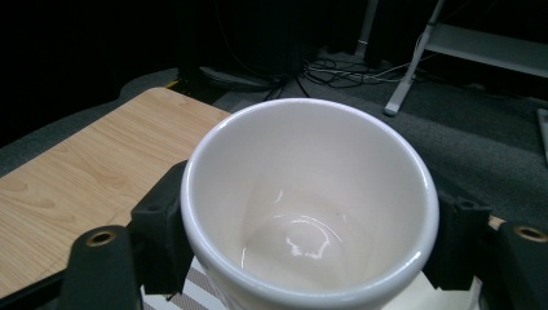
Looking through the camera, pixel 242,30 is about 149.8 cm away.
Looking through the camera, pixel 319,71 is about 189.3 cm away.
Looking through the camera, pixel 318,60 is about 200.8 cm away.
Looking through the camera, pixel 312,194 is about 11.4 cm away.
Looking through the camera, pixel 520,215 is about 115.6 cm away.
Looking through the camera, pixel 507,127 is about 155.7 cm away.
